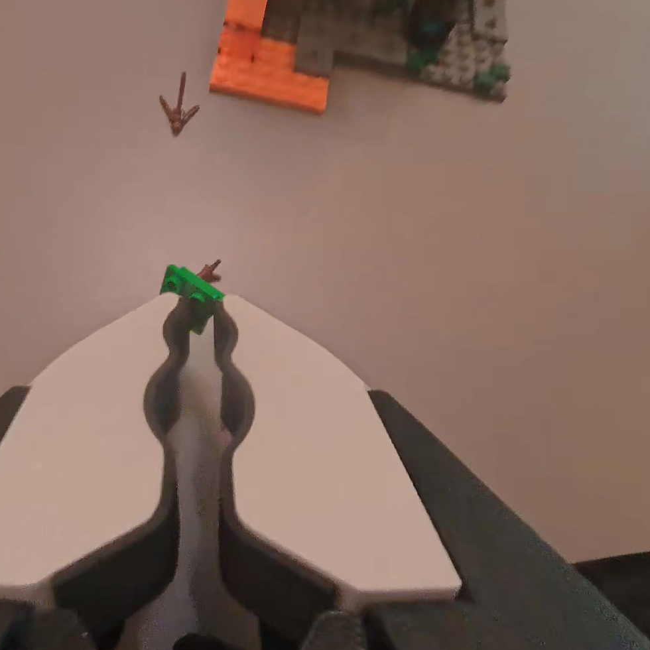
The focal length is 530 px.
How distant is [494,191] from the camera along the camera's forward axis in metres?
0.240

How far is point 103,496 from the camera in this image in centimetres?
6.8

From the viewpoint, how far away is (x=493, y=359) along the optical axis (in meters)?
0.204

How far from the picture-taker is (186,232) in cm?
18.6

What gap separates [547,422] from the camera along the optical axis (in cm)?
20.0

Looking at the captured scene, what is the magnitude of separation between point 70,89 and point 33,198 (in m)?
0.055

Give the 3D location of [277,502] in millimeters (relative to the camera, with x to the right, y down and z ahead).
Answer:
(-8, 25, 74)

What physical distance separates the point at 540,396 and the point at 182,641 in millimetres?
141

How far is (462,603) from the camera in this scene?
0.067 m

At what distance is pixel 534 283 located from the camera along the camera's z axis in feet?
0.739

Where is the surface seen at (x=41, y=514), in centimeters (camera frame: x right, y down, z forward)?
(-3.8, 2.5, 6.4)

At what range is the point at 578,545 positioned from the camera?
18.4 centimetres

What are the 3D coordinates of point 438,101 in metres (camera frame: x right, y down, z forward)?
(0.044, -0.097, 0.254)

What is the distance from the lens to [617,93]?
29.2cm
